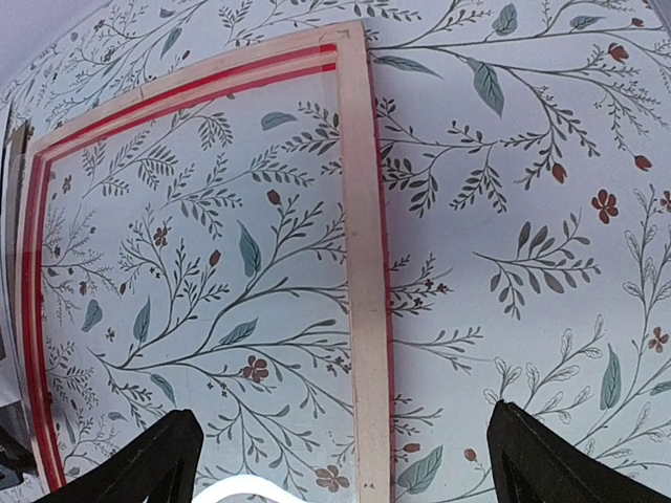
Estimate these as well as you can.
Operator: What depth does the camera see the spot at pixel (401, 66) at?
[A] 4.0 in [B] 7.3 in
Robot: B
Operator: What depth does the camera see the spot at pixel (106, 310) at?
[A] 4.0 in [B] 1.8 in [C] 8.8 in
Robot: C
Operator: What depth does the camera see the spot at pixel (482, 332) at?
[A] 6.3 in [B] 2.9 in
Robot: A
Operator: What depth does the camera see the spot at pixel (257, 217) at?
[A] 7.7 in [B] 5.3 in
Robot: A
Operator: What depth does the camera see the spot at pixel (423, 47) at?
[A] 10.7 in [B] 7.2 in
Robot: B
